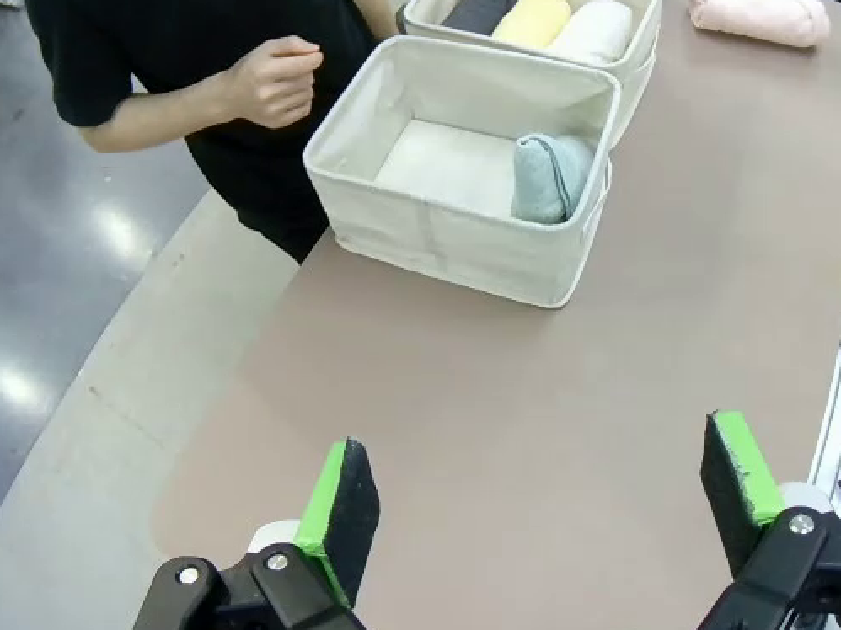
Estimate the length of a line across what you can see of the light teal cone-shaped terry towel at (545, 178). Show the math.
Actual size ≈ 6.6 cm
Edge pixels: (514, 177), (585, 181)
Apparent size = √((585 - 514)² + (181 - 177)²) = 71 px
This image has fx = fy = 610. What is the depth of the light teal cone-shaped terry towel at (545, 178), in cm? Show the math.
Depth = focal length × actual size / apparent size = 610 × 6.6 / 71 = 56.7 cm
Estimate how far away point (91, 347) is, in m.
1.643
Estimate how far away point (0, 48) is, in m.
2.696
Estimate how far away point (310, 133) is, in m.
0.811
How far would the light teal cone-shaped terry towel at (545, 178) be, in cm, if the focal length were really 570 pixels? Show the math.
Depth = focal length × actual size / apparent size = 570 × 6.6 / 71 = 53.0 cm
